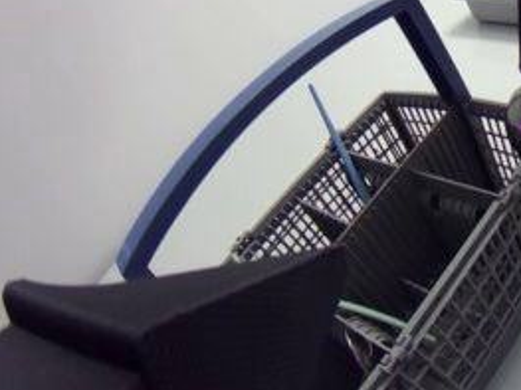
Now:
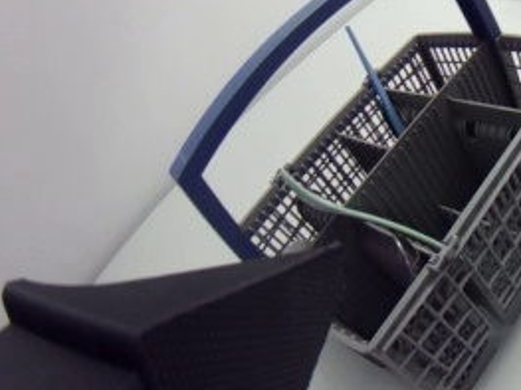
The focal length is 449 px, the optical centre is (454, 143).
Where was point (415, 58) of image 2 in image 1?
[381, 117]
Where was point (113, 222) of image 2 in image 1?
[85, 269]
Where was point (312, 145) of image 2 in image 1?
[272, 212]
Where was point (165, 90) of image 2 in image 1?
[132, 135]
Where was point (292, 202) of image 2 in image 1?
hidden
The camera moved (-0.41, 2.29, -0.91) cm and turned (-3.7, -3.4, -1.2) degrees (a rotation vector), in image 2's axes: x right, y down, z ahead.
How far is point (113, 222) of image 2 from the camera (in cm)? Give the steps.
Match in image 1: (85, 269)
Lens distortion: too large to triangulate
Depth by eye ≈ 54.4 cm
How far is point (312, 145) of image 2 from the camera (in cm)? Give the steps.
Match in image 1: (272, 212)
Lens distortion: too large to triangulate
Depth by eye ≈ 30.8 cm
